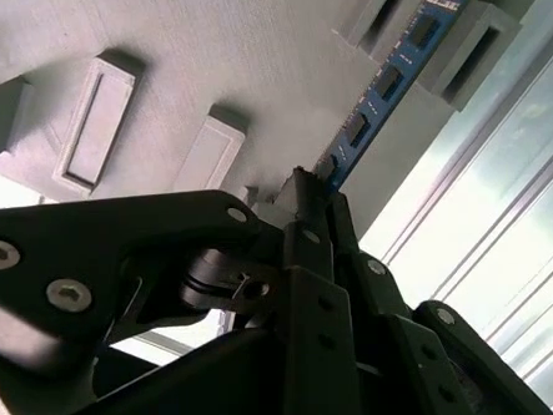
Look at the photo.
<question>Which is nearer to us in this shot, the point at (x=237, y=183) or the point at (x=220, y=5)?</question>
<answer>The nearer one is the point at (x=220, y=5).</answer>
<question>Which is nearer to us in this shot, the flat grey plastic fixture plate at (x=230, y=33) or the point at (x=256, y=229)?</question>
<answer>The nearer one is the point at (x=256, y=229).</answer>
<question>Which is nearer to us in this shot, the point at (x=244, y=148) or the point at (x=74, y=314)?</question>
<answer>The nearer one is the point at (x=74, y=314).</answer>
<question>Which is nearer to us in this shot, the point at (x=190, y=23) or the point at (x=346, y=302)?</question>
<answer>The nearer one is the point at (x=346, y=302).</answer>
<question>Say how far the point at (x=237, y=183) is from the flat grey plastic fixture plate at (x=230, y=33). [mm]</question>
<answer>It comes to 64 mm.</answer>
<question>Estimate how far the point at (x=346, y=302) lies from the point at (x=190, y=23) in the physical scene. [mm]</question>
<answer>Roughly 141 mm.</answer>
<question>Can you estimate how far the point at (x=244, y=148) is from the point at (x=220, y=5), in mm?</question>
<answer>57 mm or so.</answer>
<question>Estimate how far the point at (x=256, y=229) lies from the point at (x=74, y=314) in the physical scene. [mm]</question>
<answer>About 50 mm, straight-line.</answer>
